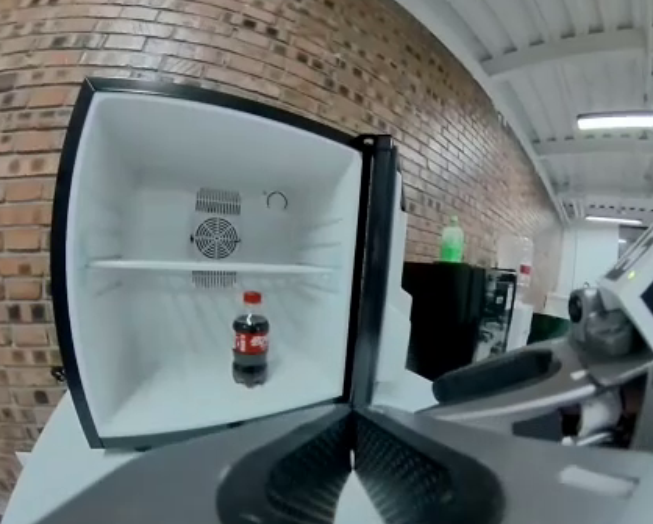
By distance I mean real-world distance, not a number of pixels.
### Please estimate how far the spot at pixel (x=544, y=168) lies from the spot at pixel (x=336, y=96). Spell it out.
Three thousand six hundred eighty-three millimetres.

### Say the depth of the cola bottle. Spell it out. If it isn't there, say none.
Three hundred fifty-one millimetres.

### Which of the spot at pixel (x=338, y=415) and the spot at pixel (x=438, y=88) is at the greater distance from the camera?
The spot at pixel (x=438, y=88).

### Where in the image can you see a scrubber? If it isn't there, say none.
none

